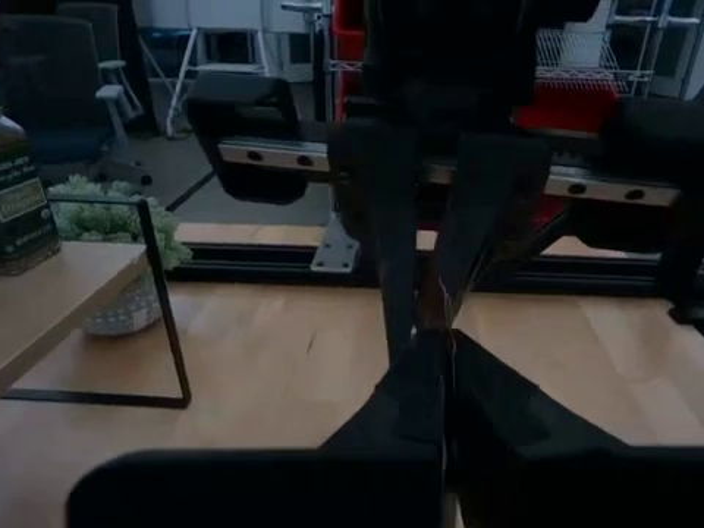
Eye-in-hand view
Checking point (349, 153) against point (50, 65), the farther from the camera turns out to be point (50, 65).
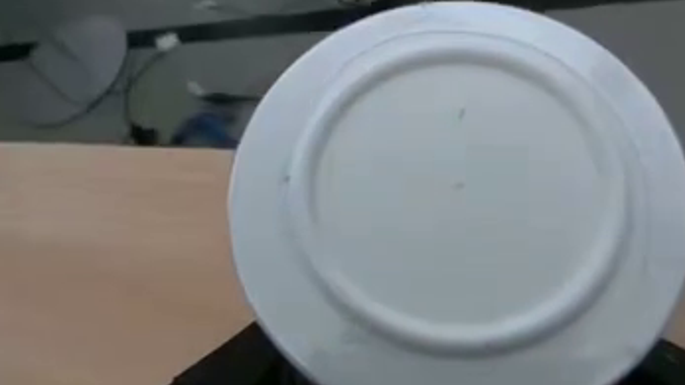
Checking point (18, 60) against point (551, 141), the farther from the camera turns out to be point (18, 60).
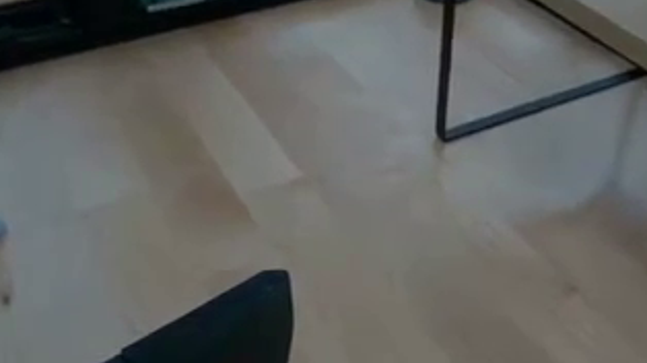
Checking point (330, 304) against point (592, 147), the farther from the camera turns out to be point (592, 147).
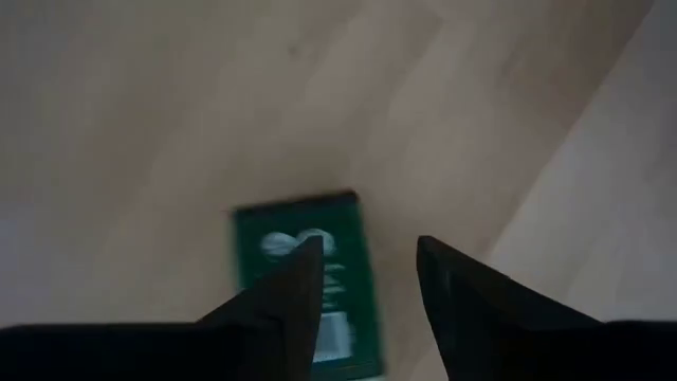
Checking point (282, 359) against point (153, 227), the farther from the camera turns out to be point (153, 227).
